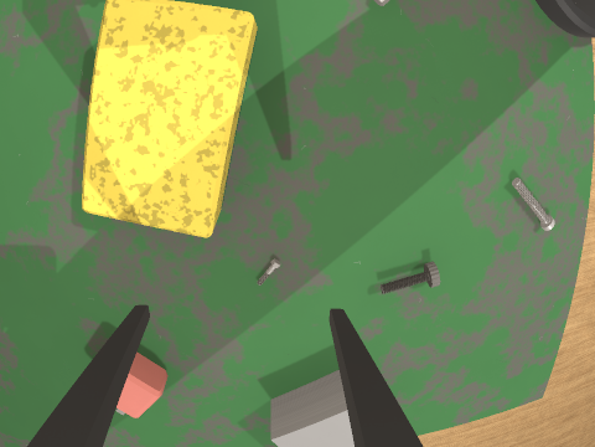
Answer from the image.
Prompt: From where this photo was taken, how far away is the sponge located at (165, 112)? Tell me briefly.
Response: The depth is 5.6 inches.

Prompt: How far away from the viewer does the spot at pixel (348, 21) sit? Tell me briefly.
Response: I'd say 6.6 inches.

Prompt: Based on this photo, what's the distance between the block located at (312, 415) and the bolt located at (269, 271)? Tell me briefly.
Response: Looks like 3.8 inches.

